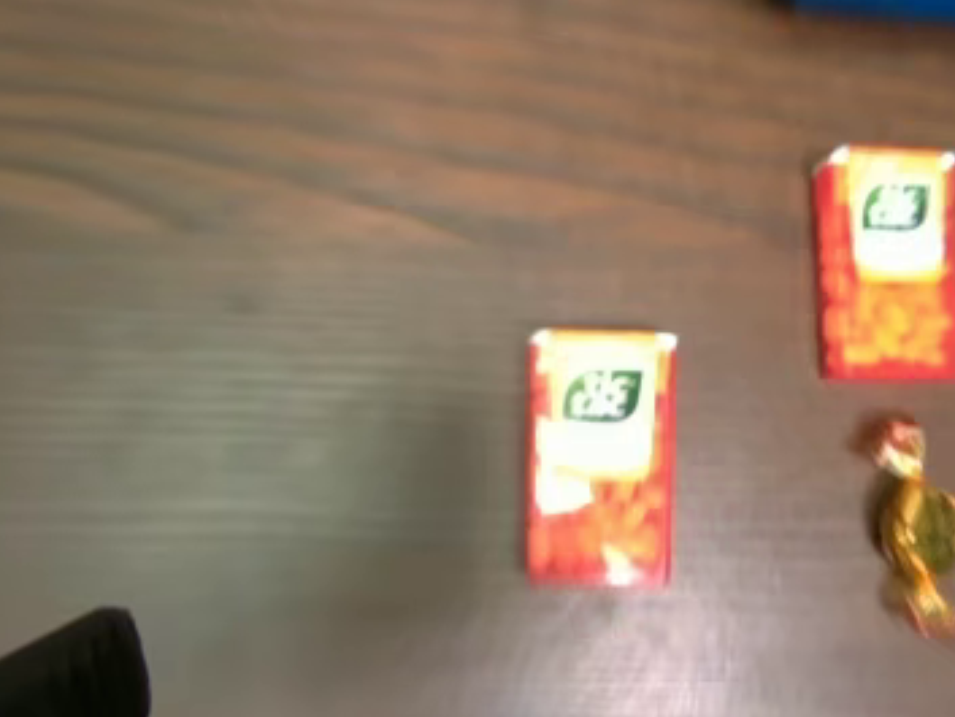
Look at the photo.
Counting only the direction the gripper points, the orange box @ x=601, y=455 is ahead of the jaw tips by 0.115 m.
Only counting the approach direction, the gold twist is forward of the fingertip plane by 0.123 m.
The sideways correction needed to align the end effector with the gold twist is 0.089 m right.
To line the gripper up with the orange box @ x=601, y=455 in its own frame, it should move 0.006 m right and 0.048 m down.
